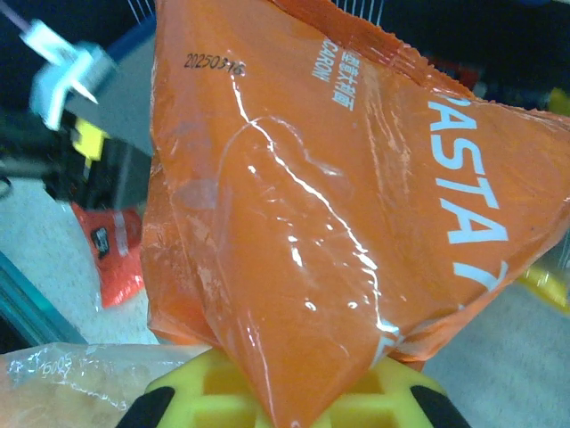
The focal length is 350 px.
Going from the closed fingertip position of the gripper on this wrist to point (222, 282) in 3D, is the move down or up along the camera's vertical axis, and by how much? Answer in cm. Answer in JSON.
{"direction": "up", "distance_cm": 2.2}

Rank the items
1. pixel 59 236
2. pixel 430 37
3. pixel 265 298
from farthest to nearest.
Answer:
pixel 430 37 > pixel 59 236 > pixel 265 298

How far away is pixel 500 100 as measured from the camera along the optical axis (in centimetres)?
46.5

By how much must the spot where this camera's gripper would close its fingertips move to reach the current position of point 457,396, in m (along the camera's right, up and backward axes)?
(0.195, -0.171, -0.304)

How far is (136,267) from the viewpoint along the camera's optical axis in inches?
17.61

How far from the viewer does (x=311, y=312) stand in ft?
0.201

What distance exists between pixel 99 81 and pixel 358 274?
0.325 m

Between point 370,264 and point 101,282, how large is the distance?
0.470 m

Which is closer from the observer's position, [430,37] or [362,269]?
[362,269]

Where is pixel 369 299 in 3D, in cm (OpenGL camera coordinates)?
(1.5, -1.5, -6.4)

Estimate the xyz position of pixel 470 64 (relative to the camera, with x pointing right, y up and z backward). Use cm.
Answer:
(31.7, 26.2, -59.3)

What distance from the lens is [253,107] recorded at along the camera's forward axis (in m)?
0.079

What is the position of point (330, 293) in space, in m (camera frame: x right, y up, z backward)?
(0.008, -0.014, -0.063)

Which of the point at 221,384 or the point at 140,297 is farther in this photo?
the point at 140,297

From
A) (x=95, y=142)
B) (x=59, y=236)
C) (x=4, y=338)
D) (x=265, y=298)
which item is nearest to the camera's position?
(x=265, y=298)

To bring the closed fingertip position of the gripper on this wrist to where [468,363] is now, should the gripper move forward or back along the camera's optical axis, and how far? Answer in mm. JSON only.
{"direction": "forward", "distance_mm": 318}

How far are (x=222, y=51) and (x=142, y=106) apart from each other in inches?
24.25

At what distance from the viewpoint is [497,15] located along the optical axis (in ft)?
1.690

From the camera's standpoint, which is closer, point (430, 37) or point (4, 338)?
point (4, 338)

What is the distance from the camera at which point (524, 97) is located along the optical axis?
0.466 m

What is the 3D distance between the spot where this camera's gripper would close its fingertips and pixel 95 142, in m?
0.271

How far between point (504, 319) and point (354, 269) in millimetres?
462

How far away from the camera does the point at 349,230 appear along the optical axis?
70mm

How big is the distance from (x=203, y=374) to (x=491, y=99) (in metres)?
0.536

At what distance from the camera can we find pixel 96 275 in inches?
19.24

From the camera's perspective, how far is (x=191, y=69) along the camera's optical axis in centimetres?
8.8

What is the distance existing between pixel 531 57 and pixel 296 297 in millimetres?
650
